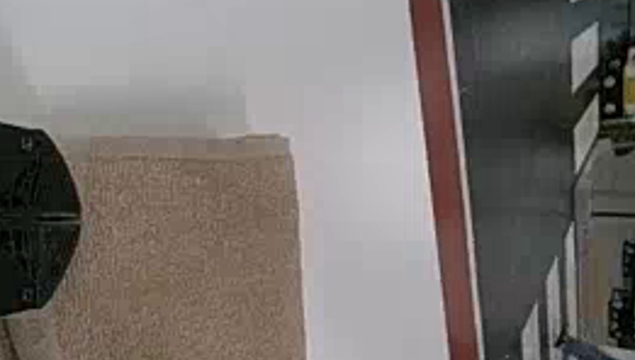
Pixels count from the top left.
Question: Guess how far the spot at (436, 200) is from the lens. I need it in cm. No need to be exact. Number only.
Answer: 284

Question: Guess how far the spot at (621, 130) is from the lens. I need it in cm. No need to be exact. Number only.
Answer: 802

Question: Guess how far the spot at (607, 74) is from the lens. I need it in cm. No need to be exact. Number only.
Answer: 828

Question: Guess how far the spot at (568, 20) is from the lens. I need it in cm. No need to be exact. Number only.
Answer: 596

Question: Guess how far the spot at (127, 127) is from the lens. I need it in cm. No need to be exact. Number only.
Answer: 26

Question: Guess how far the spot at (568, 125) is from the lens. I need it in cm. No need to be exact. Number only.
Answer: 608

